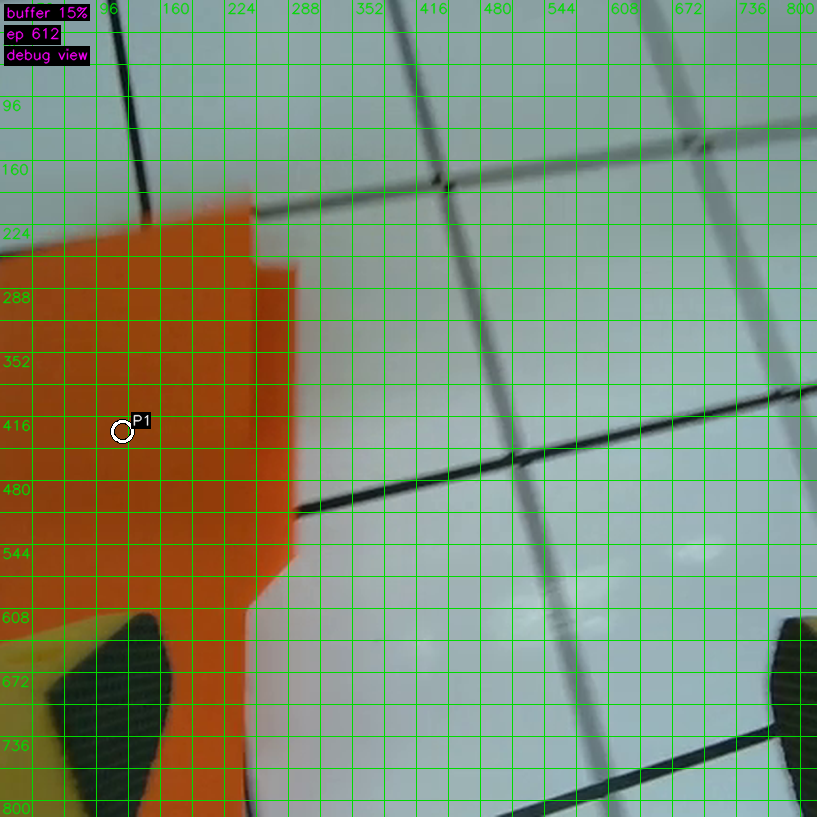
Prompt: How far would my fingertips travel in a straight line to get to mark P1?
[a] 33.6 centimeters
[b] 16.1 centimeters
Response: b

